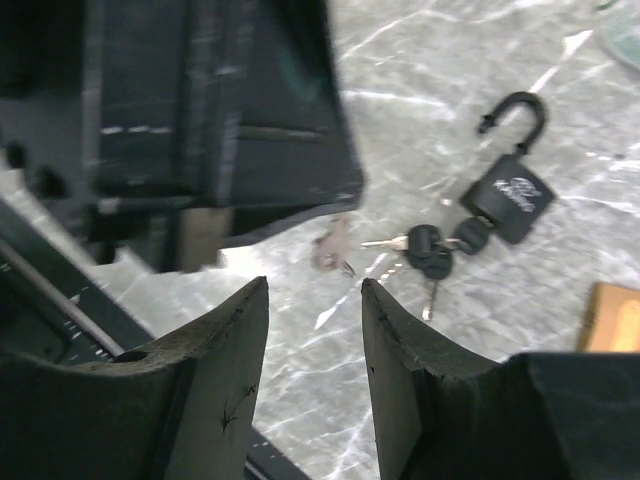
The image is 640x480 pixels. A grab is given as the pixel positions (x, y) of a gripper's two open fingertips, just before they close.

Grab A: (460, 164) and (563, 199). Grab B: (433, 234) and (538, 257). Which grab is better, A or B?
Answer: A

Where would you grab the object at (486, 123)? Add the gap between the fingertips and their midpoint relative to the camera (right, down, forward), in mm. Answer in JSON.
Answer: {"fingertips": [[449, 182], [559, 200]], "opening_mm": 88, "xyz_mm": [142, -37, 314]}

